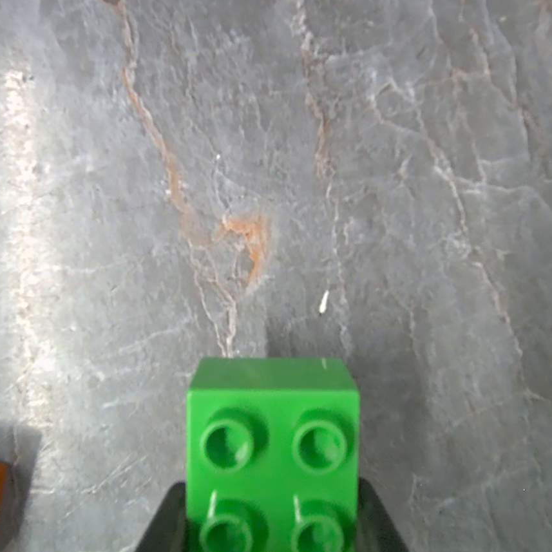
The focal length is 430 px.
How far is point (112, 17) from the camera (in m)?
0.114
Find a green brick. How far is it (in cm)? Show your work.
Location: (270, 411)
Endpoints: (187, 501), (357, 501)
Size in pixels = 357 − 187 = 170 px
Actual size ≈ 3.1 cm
Distance from the camera = focal length × actual size / size in pixels = 430 × 3.1 / 170 = 7.8 cm
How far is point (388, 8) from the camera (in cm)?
11.3
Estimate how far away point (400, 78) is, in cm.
11.5
